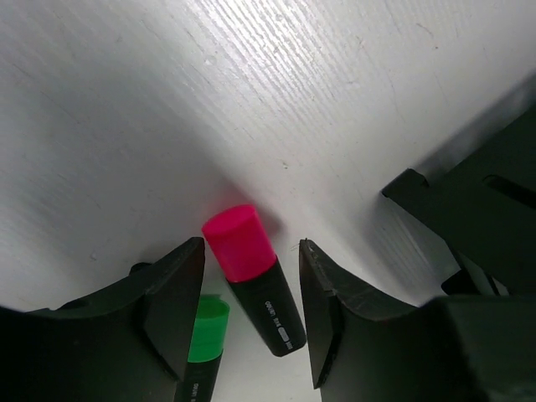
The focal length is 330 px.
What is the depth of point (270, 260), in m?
0.16
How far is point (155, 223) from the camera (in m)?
0.15
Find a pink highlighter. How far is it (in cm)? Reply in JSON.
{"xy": [235, 234], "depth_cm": 14.4}
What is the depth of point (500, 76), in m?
0.16
